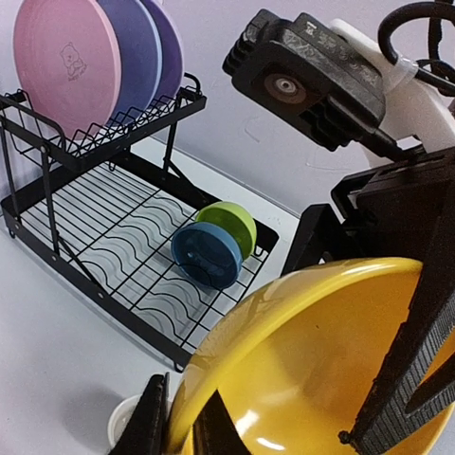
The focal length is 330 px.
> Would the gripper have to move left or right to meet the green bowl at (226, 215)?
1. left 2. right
2. right
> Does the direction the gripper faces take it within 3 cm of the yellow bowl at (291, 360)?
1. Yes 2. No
2. No
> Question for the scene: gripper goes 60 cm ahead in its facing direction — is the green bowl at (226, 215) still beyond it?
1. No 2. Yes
1. No
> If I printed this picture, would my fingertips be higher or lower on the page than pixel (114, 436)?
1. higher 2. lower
1. higher
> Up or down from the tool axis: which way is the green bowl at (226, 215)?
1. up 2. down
2. down
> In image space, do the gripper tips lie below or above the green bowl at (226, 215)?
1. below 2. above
1. below
